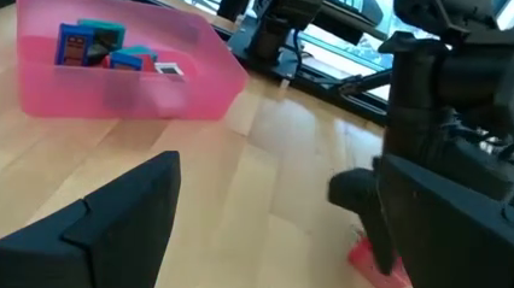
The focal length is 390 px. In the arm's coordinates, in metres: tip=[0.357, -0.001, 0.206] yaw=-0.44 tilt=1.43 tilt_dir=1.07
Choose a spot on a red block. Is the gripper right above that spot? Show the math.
Red block: at (389, 283)
Where the gripper would land: below the image
Offset right in the image ≈ 0.214 m
Offset up in the image ≈ 0.149 m
Image right, in the arm's axes = (cos(yaw), sin(yaw)) = (cos(-0.44), sin(-0.44)) = (0.905, -0.426)
Image up, in the arm's axes = (-sin(yaw), cos(yaw)) = (0.426, 0.905)
Move = offset right × image right + offset up × image up = 0.214 × (0.905, -0.426) + 0.149 × (0.426, 0.905) = (0.257, 0.044) m
New position = tip + move = (0.357, -0.001) + (0.257, 0.044) = (0.614, 0.043) m
Distance to move = √(0.257² + 0.044²) = 0.261 m
Lined up (within 0.02 m)? 0.261 ≥ 0.02, so no
